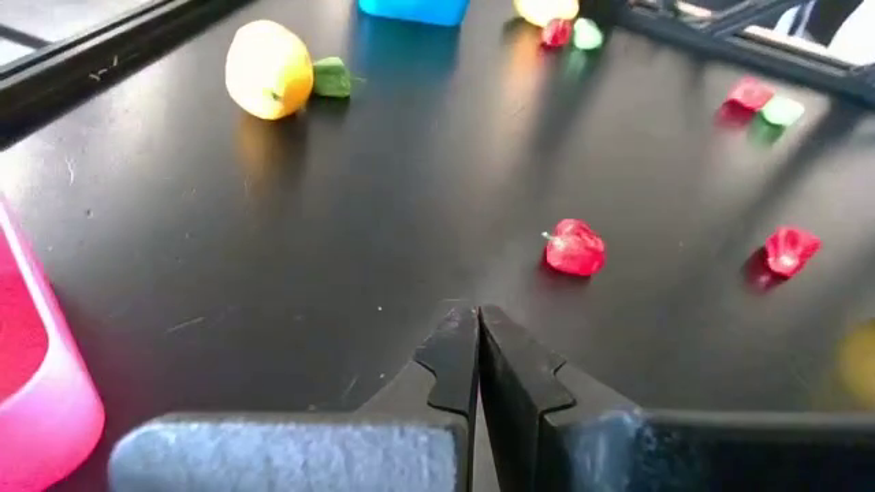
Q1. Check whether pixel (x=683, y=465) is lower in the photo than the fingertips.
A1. yes

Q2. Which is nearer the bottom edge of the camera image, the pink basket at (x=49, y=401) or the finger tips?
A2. the pink basket at (x=49, y=401)

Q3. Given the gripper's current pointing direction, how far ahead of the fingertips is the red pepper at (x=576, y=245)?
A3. 14 centimeters

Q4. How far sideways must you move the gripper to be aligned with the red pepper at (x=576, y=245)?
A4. right: 7 centimeters

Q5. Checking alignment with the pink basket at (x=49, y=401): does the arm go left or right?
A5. left

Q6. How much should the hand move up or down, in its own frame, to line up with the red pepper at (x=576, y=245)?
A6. down: 3 centimeters

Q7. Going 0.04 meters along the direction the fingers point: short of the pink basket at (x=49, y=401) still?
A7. no

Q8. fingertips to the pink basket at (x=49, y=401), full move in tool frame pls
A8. left: 13 centimeters / down: 4 centimeters / forward: 2 centimeters

